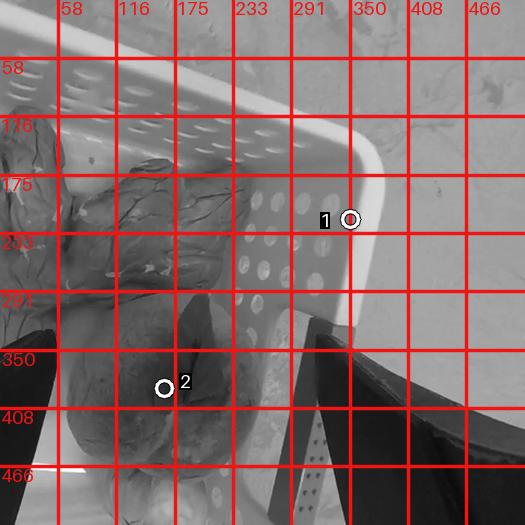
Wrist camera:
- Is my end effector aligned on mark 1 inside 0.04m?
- no
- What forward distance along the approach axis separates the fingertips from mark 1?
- ~0.041m
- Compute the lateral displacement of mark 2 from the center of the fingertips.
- left: 0.006m
